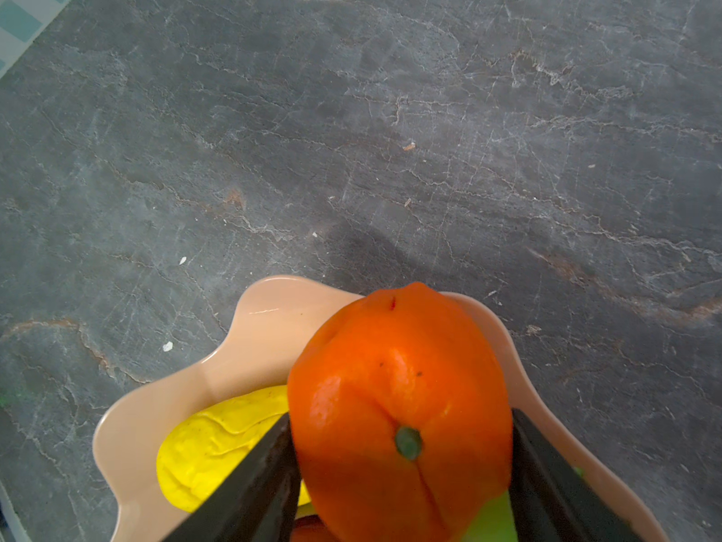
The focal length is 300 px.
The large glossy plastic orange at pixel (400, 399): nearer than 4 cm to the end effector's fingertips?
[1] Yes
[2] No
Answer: 1
